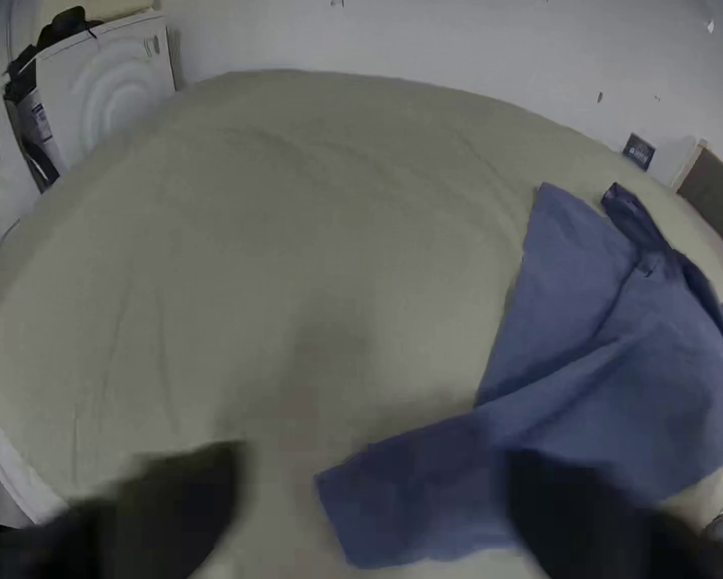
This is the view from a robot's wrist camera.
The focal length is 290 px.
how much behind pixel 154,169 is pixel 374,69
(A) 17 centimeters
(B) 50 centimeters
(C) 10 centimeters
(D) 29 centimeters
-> (B) 50 centimeters
